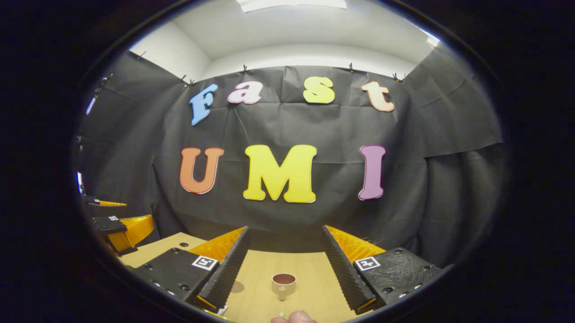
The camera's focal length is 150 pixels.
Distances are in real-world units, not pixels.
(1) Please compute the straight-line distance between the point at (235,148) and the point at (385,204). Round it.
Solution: 89 cm.
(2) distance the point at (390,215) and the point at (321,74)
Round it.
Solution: 114 cm.
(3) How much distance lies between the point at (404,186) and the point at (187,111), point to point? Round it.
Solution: 150 cm.
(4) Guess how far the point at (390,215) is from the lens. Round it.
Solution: 61 cm.
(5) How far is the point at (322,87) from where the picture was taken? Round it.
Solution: 80 cm.
